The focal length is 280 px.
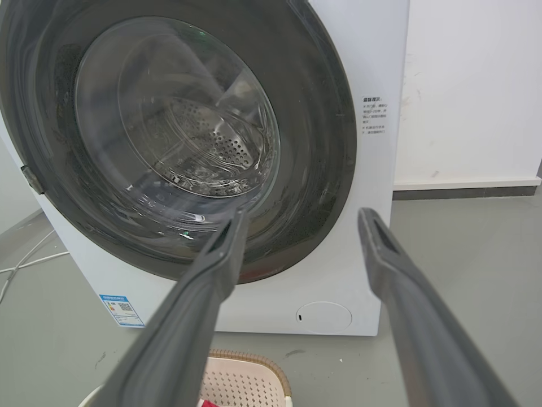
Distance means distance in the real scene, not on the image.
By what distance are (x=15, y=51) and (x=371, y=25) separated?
0.451 meters

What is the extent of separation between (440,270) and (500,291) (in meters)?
0.143

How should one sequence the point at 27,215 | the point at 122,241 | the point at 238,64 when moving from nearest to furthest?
the point at 238,64 < the point at 122,241 < the point at 27,215

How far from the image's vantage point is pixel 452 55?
0.757 metres

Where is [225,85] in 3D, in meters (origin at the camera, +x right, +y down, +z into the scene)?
(-0.063, -0.163, 0.390)

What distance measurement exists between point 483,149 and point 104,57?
1073 mm

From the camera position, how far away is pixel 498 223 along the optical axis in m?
0.832

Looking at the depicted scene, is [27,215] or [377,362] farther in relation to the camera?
[27,215]

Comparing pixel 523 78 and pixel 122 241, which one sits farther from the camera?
pixel 523 78

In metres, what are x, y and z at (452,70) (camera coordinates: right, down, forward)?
(0.545, -0.402, 0.779)

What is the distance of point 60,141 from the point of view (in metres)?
0.442

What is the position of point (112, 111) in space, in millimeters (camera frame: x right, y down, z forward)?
(-245, -144, 450)

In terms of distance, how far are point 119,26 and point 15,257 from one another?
1197 mm

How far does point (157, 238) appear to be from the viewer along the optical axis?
503mm

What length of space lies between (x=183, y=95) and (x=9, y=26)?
21.9cm

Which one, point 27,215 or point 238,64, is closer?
point 238,64

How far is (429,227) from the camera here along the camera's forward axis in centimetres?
88.1

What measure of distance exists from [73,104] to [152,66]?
133 millimetres

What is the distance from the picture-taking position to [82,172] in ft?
1.529

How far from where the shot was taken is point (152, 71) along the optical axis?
40.6cm

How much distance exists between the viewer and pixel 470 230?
830 millimetres

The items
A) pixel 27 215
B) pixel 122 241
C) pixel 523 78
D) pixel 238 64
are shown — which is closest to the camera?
pixel 238 64

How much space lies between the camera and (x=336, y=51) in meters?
0.291
